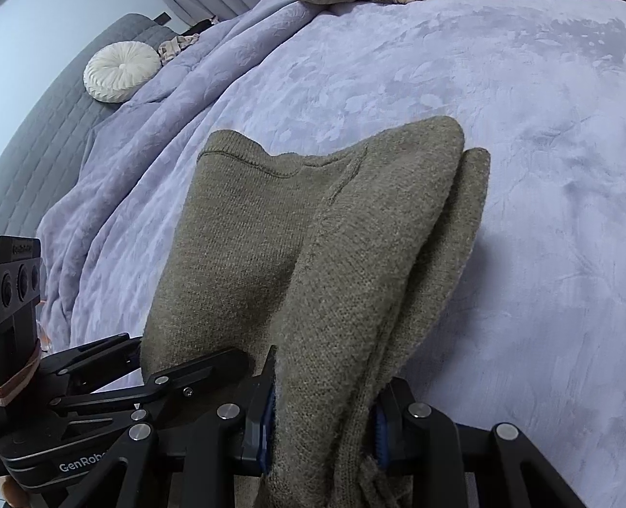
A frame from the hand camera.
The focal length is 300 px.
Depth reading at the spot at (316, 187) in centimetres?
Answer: 18.8 centimeters
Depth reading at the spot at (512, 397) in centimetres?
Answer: 12.3 centimeters
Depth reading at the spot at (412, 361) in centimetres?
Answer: 16.4 centimeters
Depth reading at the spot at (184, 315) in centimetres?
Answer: 15.5 centimeters
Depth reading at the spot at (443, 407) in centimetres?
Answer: 14.1 centimeters
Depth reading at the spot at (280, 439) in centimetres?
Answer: 7.6 centimeters
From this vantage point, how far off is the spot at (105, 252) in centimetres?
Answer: 52.7 centimeters
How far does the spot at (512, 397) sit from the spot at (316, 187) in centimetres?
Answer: 17.4 centimeters
